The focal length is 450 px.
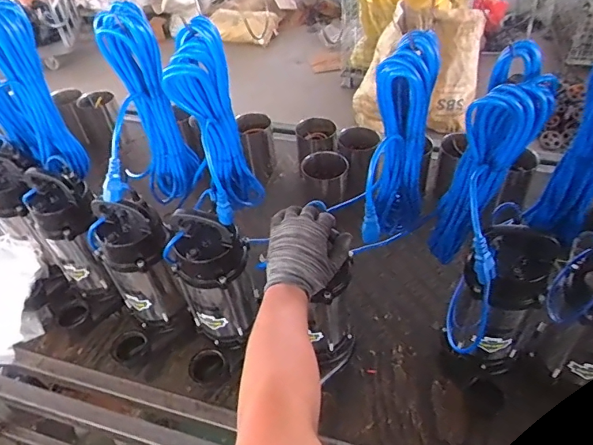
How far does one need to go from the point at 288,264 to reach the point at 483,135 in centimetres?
32.2

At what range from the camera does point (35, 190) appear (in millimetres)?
908

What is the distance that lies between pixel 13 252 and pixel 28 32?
53.2cm

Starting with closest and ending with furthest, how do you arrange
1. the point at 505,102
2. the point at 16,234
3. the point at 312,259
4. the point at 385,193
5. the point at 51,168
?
the point at 505,102
the point at 312,259
the point at 385,193
the point at 51,168
the point at 16,234

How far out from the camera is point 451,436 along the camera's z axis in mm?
826

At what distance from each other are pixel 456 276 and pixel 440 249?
33.2cm

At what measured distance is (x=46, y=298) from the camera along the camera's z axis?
1065mm

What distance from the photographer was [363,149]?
1.27m

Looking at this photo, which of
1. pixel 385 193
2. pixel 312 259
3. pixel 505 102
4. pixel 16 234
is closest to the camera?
pixel 505 102

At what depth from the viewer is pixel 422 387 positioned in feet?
3.02

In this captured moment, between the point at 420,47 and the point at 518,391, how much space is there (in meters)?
0.70

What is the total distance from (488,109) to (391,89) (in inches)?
4.84

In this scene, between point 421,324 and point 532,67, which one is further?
point 421,324

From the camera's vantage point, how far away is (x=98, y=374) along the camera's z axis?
99.5 cm

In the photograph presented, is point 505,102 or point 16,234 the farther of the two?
point 16,234

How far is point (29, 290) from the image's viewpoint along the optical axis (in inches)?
40.68

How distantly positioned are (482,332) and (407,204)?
0.26 m

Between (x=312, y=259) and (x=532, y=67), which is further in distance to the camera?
(x=312, y=259)

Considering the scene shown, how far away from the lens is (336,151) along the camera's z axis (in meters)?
1.30

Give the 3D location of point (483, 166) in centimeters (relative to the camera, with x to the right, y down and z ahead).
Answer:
(24.7, -7.3, 59.3)

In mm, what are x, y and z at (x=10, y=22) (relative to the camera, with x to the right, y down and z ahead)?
(-449, -314, 720)

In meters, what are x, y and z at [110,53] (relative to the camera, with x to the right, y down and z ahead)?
(-0.274, -0.249, 0.672)

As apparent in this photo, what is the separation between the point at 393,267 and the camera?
1.11 m
